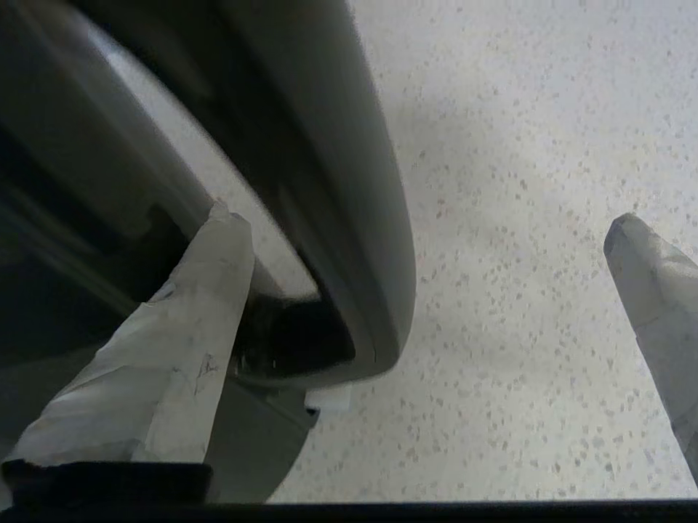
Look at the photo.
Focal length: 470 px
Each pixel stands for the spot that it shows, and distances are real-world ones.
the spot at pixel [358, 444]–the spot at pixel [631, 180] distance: 7 inches
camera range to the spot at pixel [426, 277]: 9 inches
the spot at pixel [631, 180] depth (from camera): 9 inches
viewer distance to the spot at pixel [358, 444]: 7 inches
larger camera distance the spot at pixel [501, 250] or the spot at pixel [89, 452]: the spot at pixel [501, 250]
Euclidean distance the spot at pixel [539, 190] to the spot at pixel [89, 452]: 8 inches
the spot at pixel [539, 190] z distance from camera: 9 inches
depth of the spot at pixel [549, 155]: 9 inches
